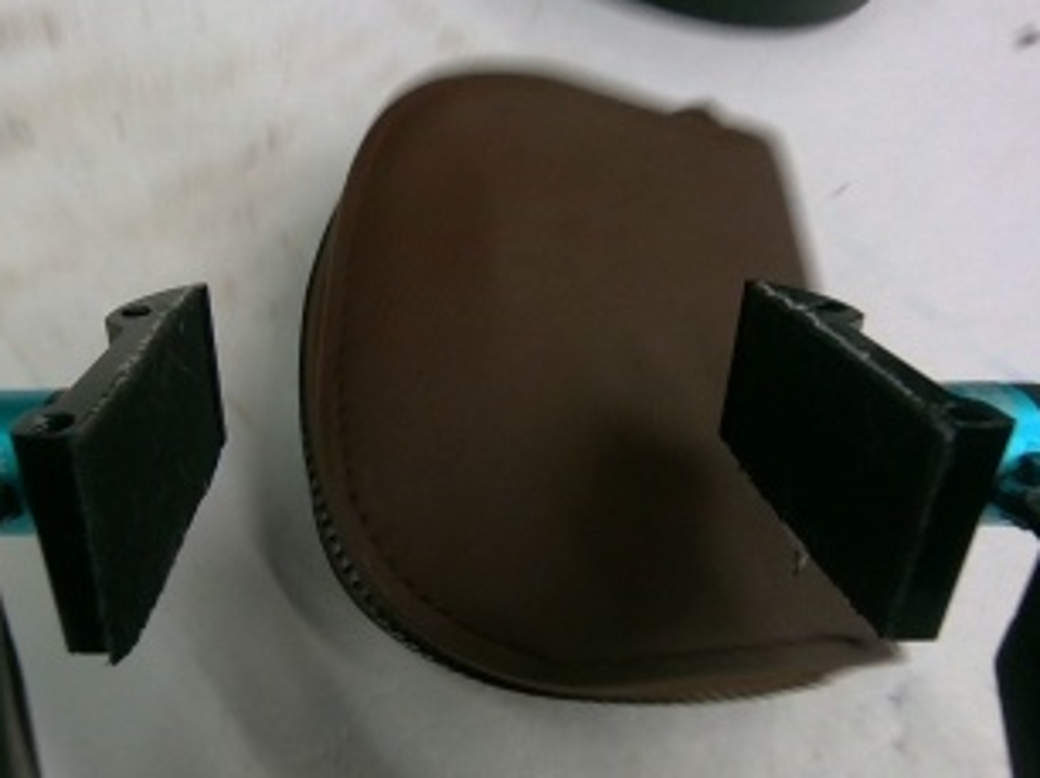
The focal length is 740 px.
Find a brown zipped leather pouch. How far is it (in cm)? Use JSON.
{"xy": [545, 372], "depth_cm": 9.7}
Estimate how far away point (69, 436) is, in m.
0.068
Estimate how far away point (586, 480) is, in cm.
10.3
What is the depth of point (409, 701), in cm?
11.1
